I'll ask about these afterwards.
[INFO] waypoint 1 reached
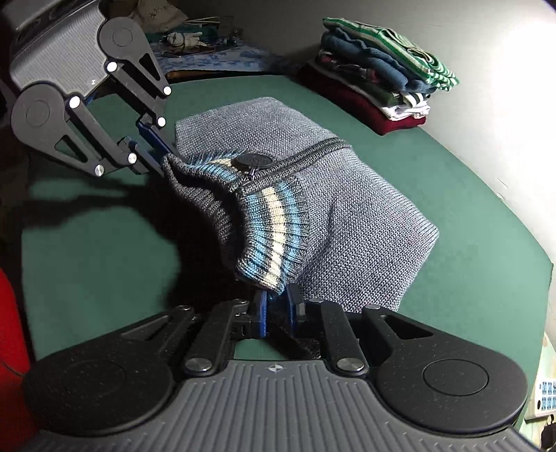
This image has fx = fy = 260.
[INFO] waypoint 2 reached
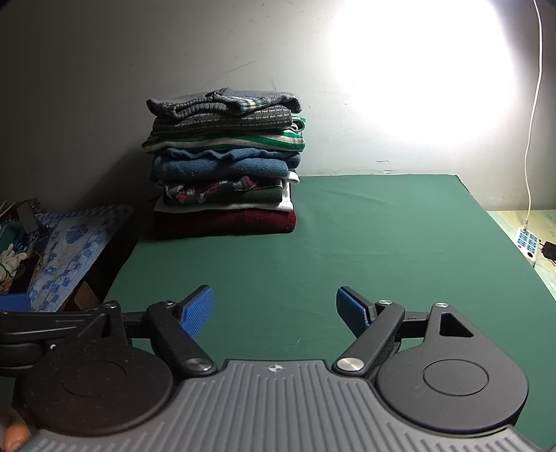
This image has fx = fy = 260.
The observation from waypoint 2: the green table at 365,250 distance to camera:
41 centimetres
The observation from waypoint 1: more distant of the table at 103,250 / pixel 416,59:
Pixel 416,59
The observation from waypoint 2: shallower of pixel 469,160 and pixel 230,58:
Pixel 230,58
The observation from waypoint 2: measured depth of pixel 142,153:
59 centimetres
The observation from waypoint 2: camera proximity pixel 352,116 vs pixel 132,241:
Pixel 352,116
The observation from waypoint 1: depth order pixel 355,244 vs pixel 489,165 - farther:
Pixel 489,165
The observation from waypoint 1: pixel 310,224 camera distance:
19 centimetres
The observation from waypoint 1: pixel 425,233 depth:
18 centimetres
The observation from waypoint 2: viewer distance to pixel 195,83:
51 centimetres
